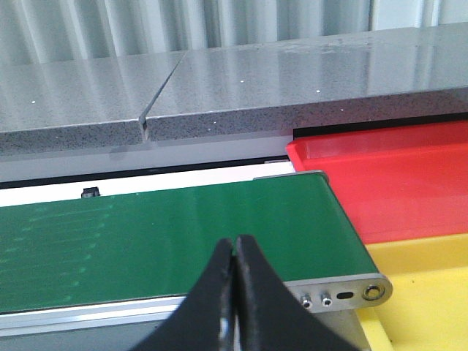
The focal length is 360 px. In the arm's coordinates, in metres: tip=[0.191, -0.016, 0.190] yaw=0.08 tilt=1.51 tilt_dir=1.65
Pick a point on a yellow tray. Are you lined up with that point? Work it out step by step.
Yellow tray: pixel (423, 317)
Spot straight below the gripper: below the picture
Gap right in the picture: about 0.137 m
Gap up in the picture: about 0.125 m
Picture right, in the arm's axes = (cos(yaw), sin(yaw)) = (cos(0.08), sin(0.08)) = (0.997, 0.080)
Picture up, in the arm's axes = (-sin(yaw), cos(yaw)) = (-0.080, 0.997)
Move = gap right * picture right + gap up * picture up = 0.137 * (0.997, 0.080) + 0.125 * (-0.080, 0.997) = (0.127, 0.136) m
New position = tip + move = (0.191, -0.016) + (0.127, 0.136) = (0.318, 0.120) m
Distance to move = sqrt(0.127^2 + 0.136^2) = 0.186 m
Lined up (within 0.02 m)? 0.186 >= 0.02, so no
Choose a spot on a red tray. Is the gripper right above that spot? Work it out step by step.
Red tray: pixel (398, 179)
Spot straight below the gripper: below the picture
Gap right in the picture: about 0.206 m
Gap up in the picture: about 0.344 m
Picture right, in the arm's axes = (cos(yaw), sin(yaw)) = (cos(0.08), sin(0.08)) = (0.997, 0.080)
Picture up, in the arm's axes = (-sin(yaw), cos(yaw)) = (-0.080, 0.997)
Move = gap right * picture right + gap up * picture up = 0.206 * (0.997, 0.080) + 0.344 * (-0.080, 0.997) = (0.178, 0.359) m
New position = tip + move = (0.191, -0.016) + (0.178, 0.359) = (0.369, 0.343) m
Distance to move = sqrt(0.178^2 + 0.359^2) = 0.401 m
Lined up (within 0.02 m)? 0.401 >= 0.02, so no
